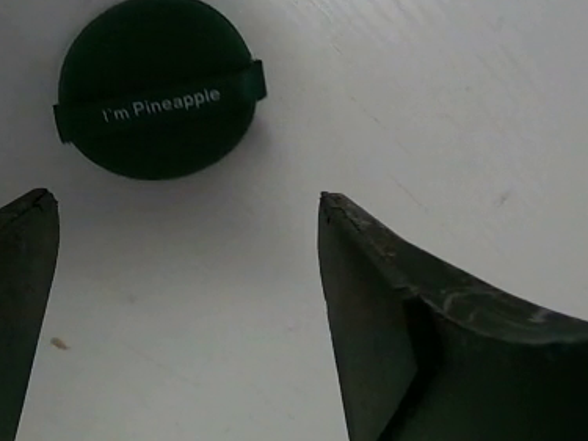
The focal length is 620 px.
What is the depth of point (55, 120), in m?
0.16
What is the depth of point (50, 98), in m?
0.16
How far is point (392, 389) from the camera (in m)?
0.09
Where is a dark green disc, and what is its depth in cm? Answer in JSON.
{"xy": [160, 85], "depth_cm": 15.5}
